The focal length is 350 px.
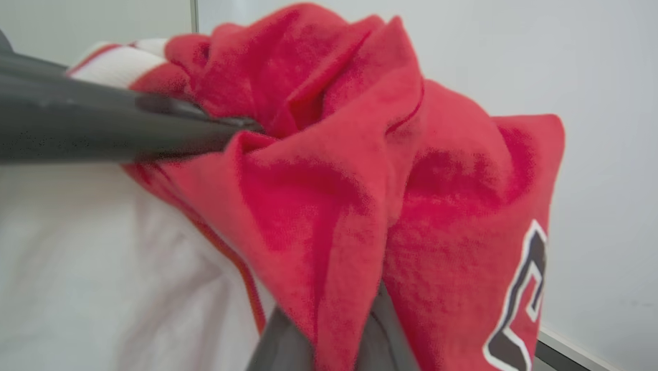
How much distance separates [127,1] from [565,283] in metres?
0.828

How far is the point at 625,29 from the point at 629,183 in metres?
0.197

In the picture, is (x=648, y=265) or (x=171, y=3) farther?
(x=171, y=3)

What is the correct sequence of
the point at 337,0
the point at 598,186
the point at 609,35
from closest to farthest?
1. the point at 609,35
2. the point at 598,186
3. the point at 337,0

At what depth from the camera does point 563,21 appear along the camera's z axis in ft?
1.422

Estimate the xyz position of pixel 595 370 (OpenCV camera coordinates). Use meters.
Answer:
(0.440, 0.306, 0.545)

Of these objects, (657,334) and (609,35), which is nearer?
(609,35)

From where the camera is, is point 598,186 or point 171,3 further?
point 171,3

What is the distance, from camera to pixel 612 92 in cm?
42.4

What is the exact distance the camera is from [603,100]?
0.433 m

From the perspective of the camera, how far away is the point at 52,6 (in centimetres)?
46.9

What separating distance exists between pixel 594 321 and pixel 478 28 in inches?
19.47

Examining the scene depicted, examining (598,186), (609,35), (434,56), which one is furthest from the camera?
(434,56)

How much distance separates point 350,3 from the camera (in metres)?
0.624

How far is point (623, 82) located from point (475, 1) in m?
0.222

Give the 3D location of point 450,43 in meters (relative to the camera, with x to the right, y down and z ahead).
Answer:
(0.189, -0.221, 0.535)

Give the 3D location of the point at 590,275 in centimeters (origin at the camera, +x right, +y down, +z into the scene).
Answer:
(40.1, 13.9, 51.4)

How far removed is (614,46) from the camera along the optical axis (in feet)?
1.337

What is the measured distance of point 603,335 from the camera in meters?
0.529

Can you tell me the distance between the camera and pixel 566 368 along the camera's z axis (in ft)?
1.879

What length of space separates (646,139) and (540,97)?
0.452 feet

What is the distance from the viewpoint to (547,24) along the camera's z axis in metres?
0.445

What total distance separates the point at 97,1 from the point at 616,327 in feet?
3.064
